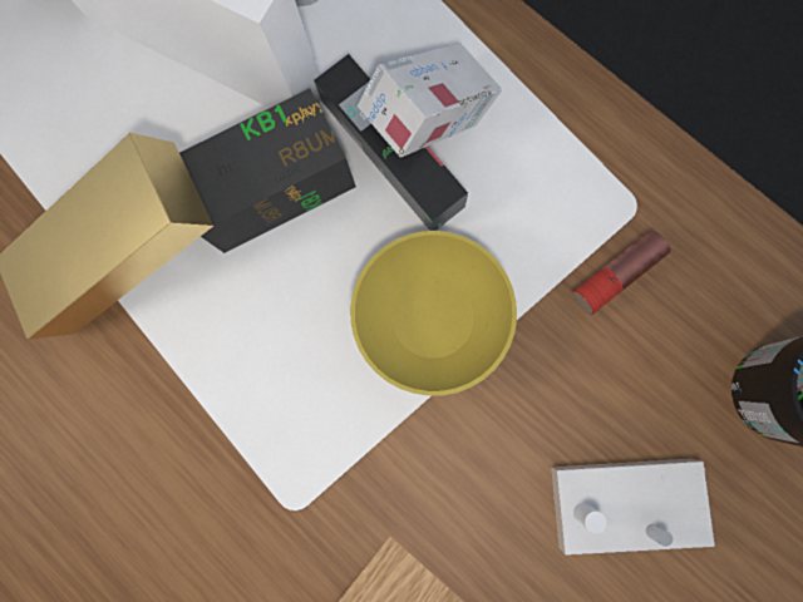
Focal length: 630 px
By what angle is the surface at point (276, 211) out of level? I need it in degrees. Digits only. 90
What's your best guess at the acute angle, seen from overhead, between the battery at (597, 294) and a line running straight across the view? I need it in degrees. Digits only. 38
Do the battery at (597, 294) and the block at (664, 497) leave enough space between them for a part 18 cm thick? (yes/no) no
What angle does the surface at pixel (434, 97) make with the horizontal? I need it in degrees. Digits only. 36
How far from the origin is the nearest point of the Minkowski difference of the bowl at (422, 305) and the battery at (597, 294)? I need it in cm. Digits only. 5
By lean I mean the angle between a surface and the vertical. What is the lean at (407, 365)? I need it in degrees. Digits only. 44
